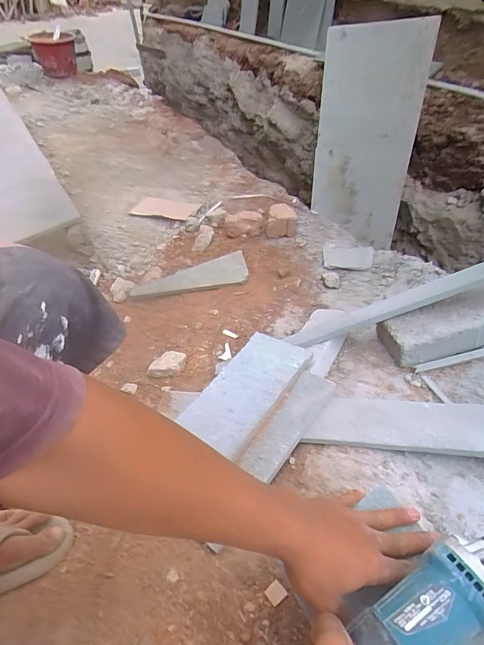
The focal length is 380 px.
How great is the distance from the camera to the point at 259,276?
97.8cm

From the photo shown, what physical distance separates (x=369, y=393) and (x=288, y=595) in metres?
0.319

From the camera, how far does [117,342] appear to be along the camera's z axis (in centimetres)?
41.2

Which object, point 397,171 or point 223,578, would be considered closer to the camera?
point 223,578

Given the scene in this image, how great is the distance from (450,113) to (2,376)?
165.5 centimetres

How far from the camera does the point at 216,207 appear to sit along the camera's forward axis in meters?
1.199

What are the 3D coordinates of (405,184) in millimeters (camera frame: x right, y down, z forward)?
(676, -569, 1564)

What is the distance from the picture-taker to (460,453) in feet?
1.665

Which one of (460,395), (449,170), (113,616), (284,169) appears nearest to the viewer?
(113,616)

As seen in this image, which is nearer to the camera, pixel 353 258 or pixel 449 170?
pixel 353 258

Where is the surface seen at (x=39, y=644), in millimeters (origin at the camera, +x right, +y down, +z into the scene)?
(-218, 348, 408)

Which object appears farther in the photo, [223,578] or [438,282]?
[438,282]

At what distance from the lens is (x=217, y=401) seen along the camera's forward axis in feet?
2.064

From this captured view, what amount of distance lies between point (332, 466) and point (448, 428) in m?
0.168

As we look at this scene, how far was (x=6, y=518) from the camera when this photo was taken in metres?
0.544

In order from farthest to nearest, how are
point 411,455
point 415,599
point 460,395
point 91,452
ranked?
1. point 460,395
2. point 411,455
3. point 415,599
4. point 91,452

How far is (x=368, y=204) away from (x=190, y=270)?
1.064 m

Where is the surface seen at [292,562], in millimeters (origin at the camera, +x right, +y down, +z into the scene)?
(42, 200, 316)

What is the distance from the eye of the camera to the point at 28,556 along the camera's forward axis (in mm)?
502

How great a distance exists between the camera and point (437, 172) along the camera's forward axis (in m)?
1.484

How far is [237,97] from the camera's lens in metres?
2.320

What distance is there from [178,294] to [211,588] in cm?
64.1

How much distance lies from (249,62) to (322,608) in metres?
2.588
